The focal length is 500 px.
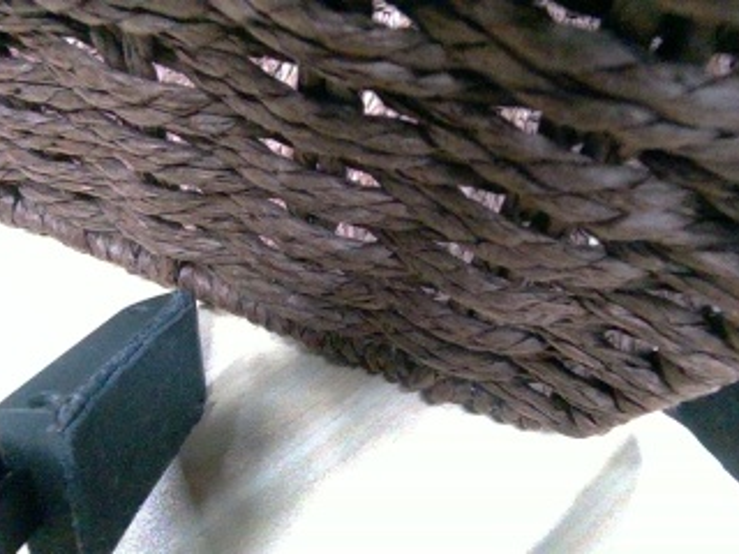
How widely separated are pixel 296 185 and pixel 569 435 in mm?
66

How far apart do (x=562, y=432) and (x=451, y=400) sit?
0.021 metres

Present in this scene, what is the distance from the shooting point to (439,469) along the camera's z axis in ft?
0.310

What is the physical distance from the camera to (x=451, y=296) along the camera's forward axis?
0.226 feet

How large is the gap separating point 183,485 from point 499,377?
6.0 centimetres

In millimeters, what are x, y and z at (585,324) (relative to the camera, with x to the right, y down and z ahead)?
(29, 6, 67)

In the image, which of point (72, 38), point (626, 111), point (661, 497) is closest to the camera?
point (626, 111)

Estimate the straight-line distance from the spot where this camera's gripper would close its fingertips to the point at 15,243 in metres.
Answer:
0.095

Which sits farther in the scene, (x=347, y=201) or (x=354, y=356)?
(x=354, y=356)

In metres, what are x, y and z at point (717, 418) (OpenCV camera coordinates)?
(0.052, 0.021, 0.072)

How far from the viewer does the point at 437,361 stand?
0.087 m

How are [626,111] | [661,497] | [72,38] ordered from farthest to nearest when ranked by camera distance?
[661,497] > [72,38] > [626,111]

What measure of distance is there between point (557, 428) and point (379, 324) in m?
0.038

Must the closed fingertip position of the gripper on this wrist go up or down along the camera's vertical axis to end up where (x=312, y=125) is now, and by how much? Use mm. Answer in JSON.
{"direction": "up", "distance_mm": 23}

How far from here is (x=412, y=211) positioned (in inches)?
2.42

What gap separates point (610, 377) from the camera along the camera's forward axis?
71 mm

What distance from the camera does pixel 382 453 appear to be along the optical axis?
0.096 metres

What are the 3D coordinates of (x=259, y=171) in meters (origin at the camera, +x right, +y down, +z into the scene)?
(-0.015, -0.014, 0.068)

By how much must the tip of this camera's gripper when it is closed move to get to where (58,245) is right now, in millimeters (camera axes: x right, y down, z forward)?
(-84, -13, 2)

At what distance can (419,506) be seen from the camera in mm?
91

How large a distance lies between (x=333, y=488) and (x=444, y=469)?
0.069 feet

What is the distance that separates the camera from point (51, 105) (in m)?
0.078

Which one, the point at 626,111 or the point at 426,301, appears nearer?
the point at 626,111

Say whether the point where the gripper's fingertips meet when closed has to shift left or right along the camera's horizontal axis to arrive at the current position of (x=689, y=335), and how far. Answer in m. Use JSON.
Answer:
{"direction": "right", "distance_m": 0.022}

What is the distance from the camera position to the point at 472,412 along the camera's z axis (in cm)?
9.9

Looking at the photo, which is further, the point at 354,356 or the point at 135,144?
the point at 354,356
